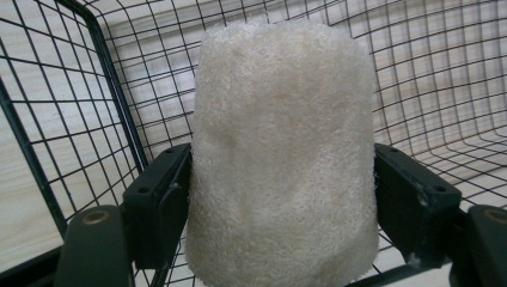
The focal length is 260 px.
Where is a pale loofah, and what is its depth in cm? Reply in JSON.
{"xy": [282, 227], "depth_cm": 7.1}
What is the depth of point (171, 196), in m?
0.072
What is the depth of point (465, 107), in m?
0.186
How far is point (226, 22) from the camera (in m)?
0.156
